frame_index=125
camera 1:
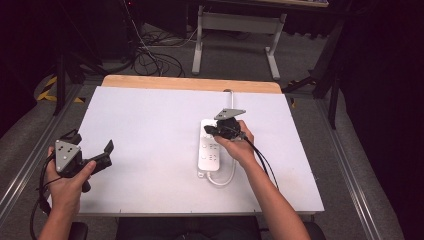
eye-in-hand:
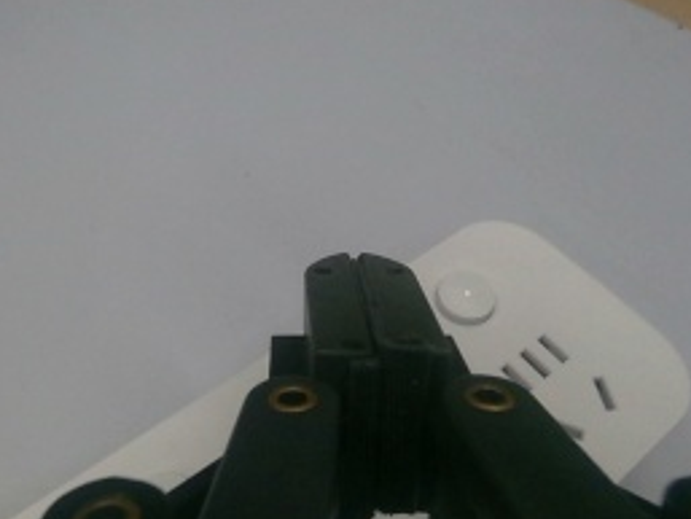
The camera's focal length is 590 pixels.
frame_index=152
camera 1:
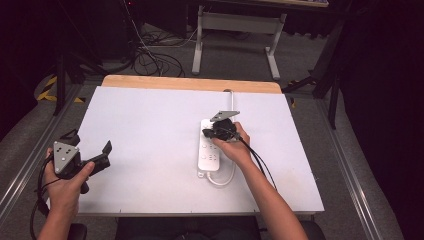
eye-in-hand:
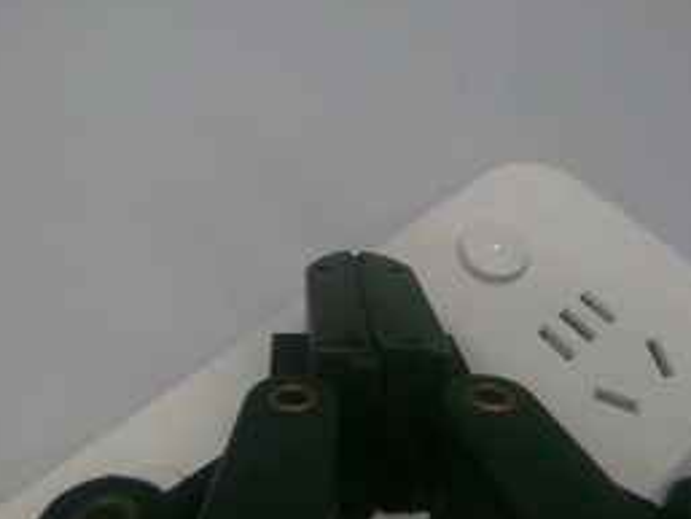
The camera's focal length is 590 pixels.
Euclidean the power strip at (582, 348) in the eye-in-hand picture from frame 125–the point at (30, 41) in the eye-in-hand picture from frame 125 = 26.1 centimeters.
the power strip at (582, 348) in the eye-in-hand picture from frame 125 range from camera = 14.6 centimeters.
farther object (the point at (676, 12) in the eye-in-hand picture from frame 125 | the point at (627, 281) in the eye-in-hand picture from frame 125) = The point at (676, 12) in the eye-in-hand picture from frame 125.
